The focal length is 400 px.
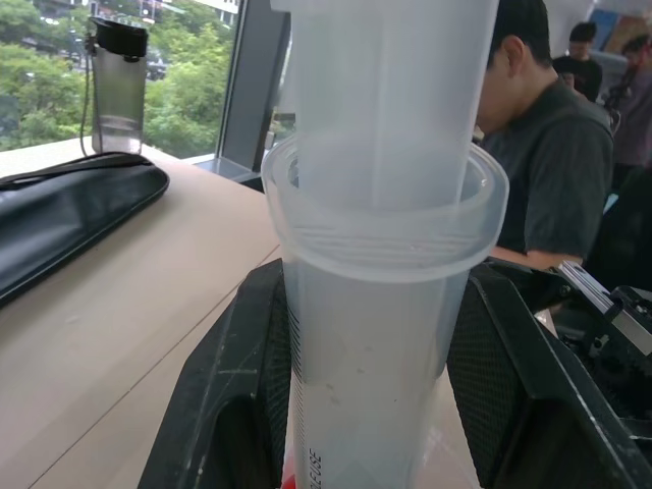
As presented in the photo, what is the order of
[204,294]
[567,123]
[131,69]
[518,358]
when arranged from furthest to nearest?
[567,123] > [131,69] > [204,294] > [518,358]

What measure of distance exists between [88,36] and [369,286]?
2.066ft

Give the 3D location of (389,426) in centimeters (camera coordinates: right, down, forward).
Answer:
(1.3, 3.8, 8.5)

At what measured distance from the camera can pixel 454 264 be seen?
65 millimetres

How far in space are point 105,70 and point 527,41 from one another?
2.487 feet

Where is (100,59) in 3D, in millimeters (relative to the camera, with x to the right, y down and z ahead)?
(-289, -241, 506)

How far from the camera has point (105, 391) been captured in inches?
10.55

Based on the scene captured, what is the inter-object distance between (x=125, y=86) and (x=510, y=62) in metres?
0.704

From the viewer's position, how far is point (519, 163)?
0.813 meters

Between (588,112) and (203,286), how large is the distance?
2.603 feet

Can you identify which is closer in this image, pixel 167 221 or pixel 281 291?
pixel 281 291

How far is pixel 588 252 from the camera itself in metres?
0.747

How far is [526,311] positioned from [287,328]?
44 mm

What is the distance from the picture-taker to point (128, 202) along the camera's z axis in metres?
0.422

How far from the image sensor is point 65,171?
409 mm

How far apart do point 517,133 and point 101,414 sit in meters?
0.861

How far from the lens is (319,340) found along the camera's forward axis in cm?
7.7

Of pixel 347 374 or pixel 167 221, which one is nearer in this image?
pixel 347 374

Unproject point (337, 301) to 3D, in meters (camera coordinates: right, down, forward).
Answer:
(0.002, 0.009, 0.070)

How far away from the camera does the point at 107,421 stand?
252 millimetres

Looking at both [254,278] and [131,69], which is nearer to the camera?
[254,278]

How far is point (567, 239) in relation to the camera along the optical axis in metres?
0.743

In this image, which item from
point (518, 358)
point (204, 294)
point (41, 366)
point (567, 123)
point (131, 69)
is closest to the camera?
point (518, 358)
